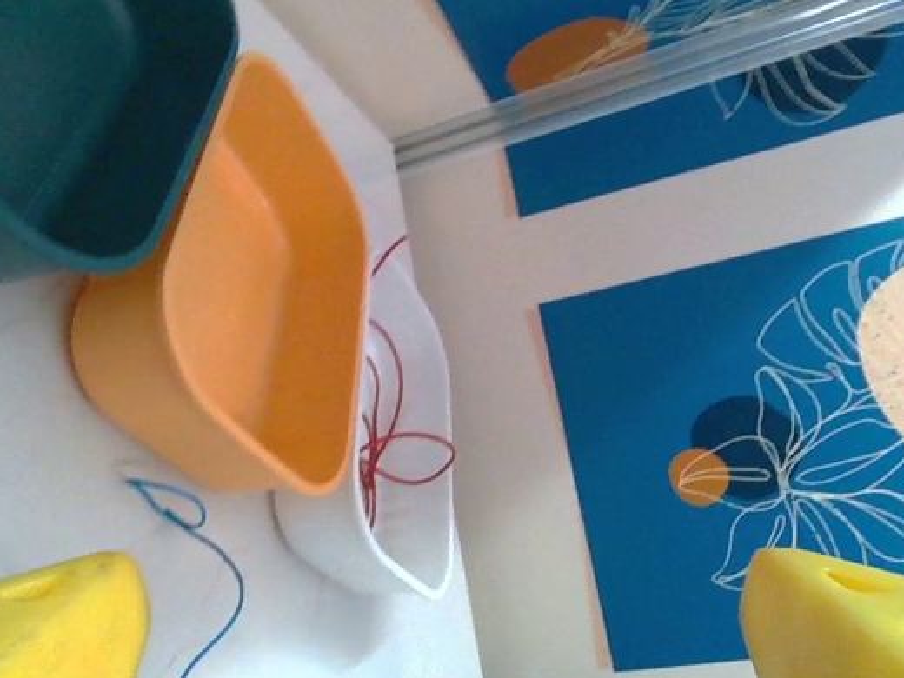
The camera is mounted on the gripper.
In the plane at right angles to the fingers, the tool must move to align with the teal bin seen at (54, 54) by 185 millimetres left and 51 millimetres up.
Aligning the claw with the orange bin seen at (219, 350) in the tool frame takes 127 millimetres left and 110 millimetres down.
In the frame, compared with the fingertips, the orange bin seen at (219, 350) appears higher.
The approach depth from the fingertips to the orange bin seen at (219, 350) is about 283 millimetres.
